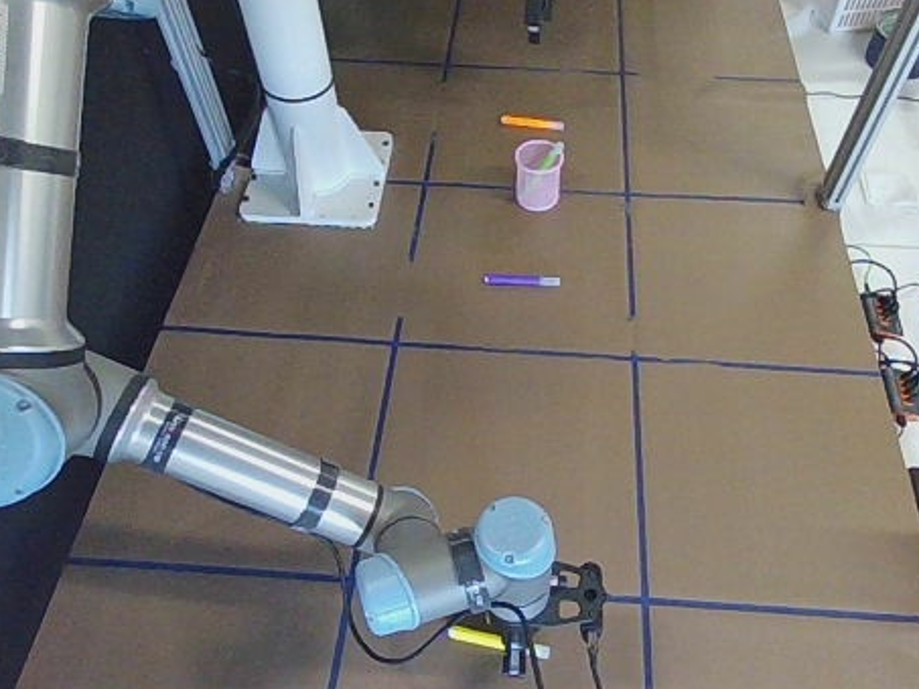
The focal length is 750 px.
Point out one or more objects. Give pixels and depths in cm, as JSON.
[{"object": "orange black connector module", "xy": [881, 309], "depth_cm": 138.5}, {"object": "aluminium frame post", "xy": [887, 96], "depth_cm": 123.2}, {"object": "orange highlighter pen", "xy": [516, 120], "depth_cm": 158.7}, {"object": "purple highlighter pen", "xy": [508, 280], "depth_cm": 133.1}]
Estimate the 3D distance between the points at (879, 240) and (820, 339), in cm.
43.0
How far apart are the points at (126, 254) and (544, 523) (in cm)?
99.1
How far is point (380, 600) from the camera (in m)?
0.69
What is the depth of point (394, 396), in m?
1.20
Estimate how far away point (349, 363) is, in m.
1.23
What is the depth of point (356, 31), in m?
1.79
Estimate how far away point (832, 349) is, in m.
1.25
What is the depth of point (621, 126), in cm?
158.3
